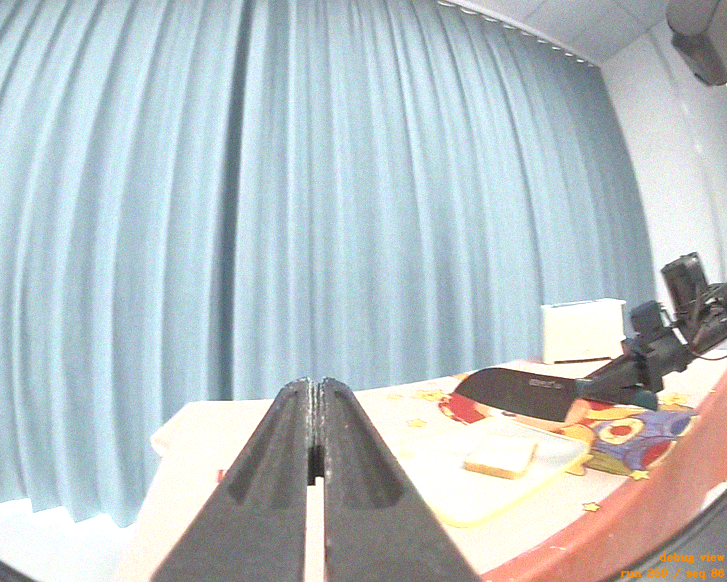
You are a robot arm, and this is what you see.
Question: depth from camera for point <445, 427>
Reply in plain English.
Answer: The picture puts point <445, 427> at a depth of 22.0 inches.

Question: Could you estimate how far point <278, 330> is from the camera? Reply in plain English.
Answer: The depth of point <278, 330> is 47.0 inches.

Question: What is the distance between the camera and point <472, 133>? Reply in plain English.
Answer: Relative to the camera, point <472, 133> sits at a depth of 62.7 inches.

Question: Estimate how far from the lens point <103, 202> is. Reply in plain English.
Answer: The range from the camera to point <103, 202> is 37.0 inches.

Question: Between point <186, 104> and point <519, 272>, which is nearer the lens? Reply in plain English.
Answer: The nearer to the camera, of point <519, 272> and point <186, 104>, is point <186, 104>.

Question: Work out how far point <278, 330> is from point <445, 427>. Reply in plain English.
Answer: Measured in 3D, the distance from point <278, 330> to point <445, 427> is 31.0 inches.

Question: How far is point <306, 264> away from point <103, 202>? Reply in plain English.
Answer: The distance separating point <306, 264> and point <103, 202> is roughly 33.6 inches.

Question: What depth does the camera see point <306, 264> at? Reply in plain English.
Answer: The camera is separated from point <306, 264> by 49.6 inches.

